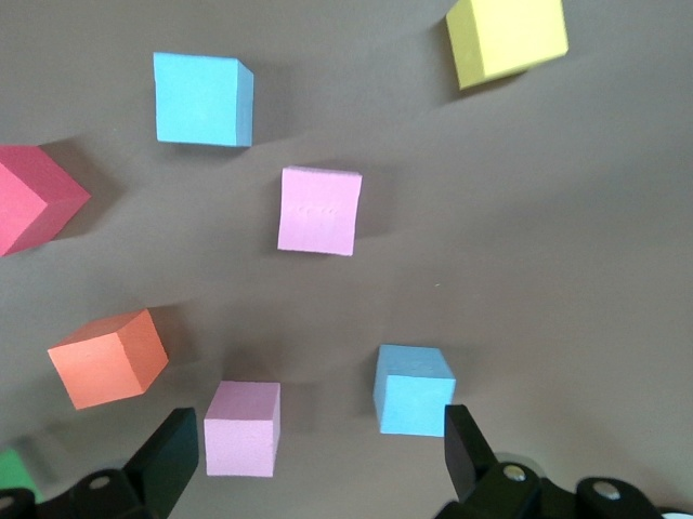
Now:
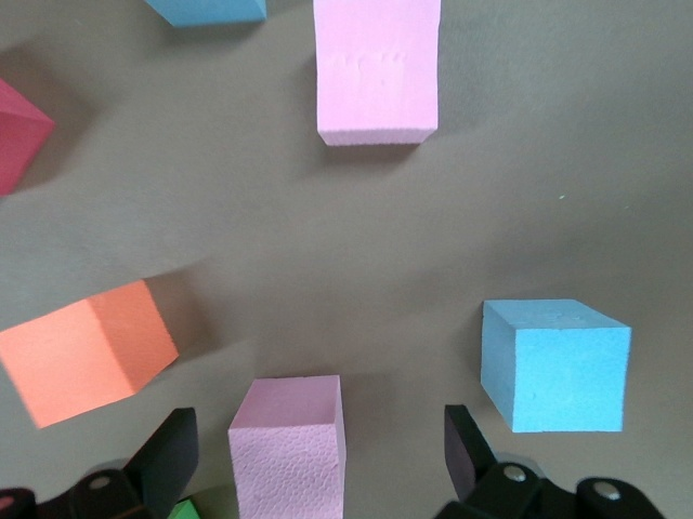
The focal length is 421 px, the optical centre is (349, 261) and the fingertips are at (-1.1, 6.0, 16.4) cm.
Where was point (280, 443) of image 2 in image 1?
[237, 429]
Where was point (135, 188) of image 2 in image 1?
[147, 247]
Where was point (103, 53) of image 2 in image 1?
[131, 152]
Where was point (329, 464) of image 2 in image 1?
[266, 443]
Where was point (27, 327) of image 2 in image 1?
[73, 345]
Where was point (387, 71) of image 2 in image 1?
[324, 219]
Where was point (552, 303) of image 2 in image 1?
[422, 351]
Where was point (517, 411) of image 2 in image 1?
[384, 421]
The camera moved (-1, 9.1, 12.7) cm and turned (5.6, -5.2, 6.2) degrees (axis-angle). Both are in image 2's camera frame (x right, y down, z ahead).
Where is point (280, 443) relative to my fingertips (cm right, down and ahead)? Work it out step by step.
Match in image 1: (237, 429)
Lens distortion: small
Corrected for the turn = (237, 429) rotated by (-5.6, 5.2, -6.2) degrees = (294, 485)
Shift in y = 485 - 443 = 42 px
Pixels from centre = 485 - 261 = 224 px
Depth = (focal length × move down - pixels from centre × move ahead) / shift = (421 × 9.1 - 224 × 12.7) / 42 = (3831.1 - 2844.8) / 42 = 986.3 / 42 = 23.5 cm
Right of the camera = (x - centre x) × depth / focal length = (280 - 349) × 23.5 / 421 = -3.9 cm
Down from the camera = (y - centre y) × depth / focal length = (443 - 261) × 23.5 / 421 = 10.2 cm
Offset = (right, down, depth) - fingertips = (-3.9, 10.2, 23.5) - (-1.1, 6.0, 16.4) = (-2.8, 4.2, 7.1) cm
Between the fingers? no
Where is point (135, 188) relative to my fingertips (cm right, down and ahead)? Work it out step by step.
Match in image 1: (147, 247)
Lens distortion: small
Corrected for the turn = (147, 247) rotated by (-5.6, 5.2, -6.2) degrees = (193, 307)
Shift in y = 307 - 188 = 119 px
Pixels from centre = 307 - 261 = 46 px
Depth = (focal length × move down - pixels from centre × move ahead) / shift = (421 × 9.1 - 46 × 12.7) / 119 = (3831.1 - 584.2) / 119 = 3246.9 / 119 = 27.3 cm
Right of the camera = (x - centre x) × depth / focal length = (135 - 349) × 27.3 / 421 = -13.9 cm
Down from the camera = (y - centre y) × depth / focal length = (188 - 261) × 27.3 / 421 = -4.7 cm
Offset = (right, down, depth) - fingertips = (-13.9, -4.7, 27.3) - (-1.1, 6.0, 16.4) = (-12.8, -10.7, 10.9) cm
Between the fingers? no
